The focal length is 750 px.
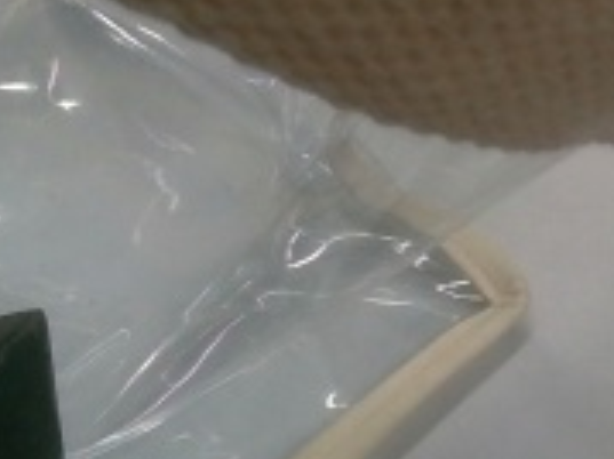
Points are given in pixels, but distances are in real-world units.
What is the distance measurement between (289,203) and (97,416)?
0.082 meters

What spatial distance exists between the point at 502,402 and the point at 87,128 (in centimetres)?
14.7

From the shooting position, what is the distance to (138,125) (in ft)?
0.770

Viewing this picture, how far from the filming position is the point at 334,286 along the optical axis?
185 mm

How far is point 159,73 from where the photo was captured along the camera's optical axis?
25.7 centimetres

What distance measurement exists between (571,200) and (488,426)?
0.294 ft

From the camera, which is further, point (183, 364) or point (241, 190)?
point (241, 190)

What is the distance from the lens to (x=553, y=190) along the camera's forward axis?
0.224 meters

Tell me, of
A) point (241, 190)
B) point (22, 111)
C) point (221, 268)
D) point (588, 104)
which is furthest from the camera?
point (22, 111)

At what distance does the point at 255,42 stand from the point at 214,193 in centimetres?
16.6

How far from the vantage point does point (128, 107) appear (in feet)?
0.790

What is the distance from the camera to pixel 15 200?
0.204 meters

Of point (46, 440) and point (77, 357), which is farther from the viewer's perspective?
point (77, 357)

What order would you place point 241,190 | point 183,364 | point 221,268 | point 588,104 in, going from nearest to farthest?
point 588,104
point 183,364
point 221,268
point 241,190

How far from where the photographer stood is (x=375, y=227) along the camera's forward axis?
0.202m

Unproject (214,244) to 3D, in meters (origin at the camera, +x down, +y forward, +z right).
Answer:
(0.004, 0.197, -0.024)

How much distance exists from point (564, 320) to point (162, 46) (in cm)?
16.9

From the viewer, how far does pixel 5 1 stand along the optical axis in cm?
28.6

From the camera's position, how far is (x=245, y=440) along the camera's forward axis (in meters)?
0.152

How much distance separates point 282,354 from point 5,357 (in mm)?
98

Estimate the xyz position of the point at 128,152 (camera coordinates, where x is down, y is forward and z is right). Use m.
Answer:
(-0.022, 0.224, -0.053)

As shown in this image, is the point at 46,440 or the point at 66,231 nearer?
the point at 46,440

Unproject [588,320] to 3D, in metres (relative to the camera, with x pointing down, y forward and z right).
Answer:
(0.023, 0.185, 0.071)
